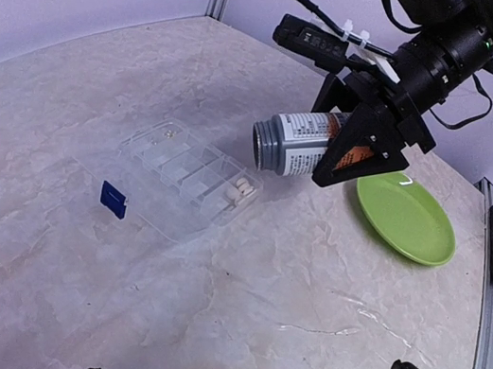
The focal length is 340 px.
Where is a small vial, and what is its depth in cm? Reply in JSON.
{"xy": [290, 142], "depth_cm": 25.4}
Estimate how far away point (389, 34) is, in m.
0.555
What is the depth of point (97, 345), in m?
0.195
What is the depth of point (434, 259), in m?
0.339
